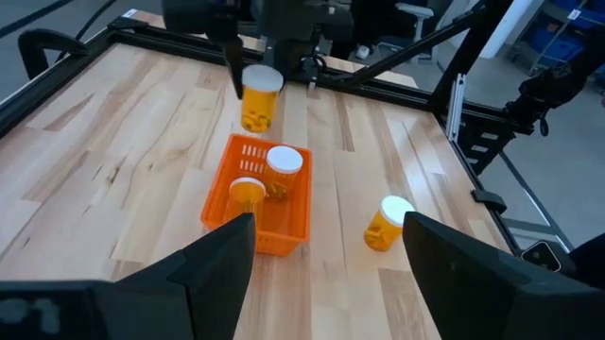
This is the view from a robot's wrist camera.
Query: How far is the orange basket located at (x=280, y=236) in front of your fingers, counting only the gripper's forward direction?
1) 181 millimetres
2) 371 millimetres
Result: 1) 181 millimetres
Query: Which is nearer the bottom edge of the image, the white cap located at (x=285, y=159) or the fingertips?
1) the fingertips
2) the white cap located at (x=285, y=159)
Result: 1) the fingertips
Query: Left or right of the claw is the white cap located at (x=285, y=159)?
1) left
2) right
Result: 1) left
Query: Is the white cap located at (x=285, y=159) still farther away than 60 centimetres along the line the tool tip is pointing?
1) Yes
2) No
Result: 2) No
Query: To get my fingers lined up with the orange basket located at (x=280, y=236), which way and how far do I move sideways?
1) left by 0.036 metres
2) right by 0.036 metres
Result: 1) left by 0.036 metres
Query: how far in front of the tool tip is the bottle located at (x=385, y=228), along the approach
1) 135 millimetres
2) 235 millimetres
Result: 2) 235 millimetres
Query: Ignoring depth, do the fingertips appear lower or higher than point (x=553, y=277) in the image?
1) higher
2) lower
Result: 1) higher
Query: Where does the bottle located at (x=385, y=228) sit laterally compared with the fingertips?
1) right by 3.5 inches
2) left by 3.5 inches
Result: 1) right by 3.5 inches
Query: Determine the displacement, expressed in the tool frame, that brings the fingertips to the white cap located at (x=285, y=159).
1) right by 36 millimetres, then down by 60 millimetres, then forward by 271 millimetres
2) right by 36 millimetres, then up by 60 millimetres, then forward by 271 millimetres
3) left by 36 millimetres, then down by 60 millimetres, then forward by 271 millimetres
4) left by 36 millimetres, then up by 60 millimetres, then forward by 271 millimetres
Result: 3) left by 36 millimetres, then down by 60 millimetres, then forward by 271 millimetres
